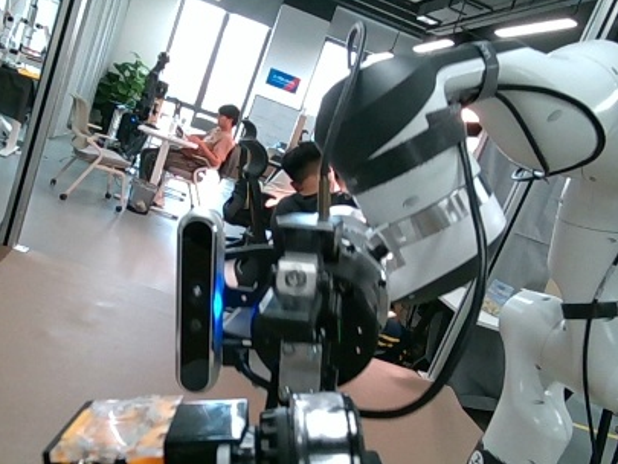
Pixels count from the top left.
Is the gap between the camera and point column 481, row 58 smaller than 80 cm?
yes
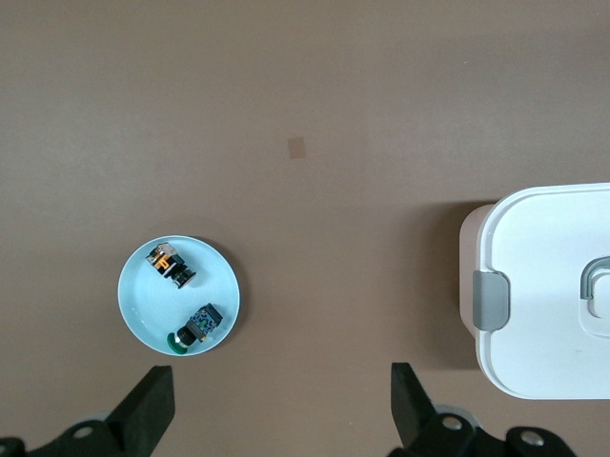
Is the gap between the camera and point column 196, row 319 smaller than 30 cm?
no
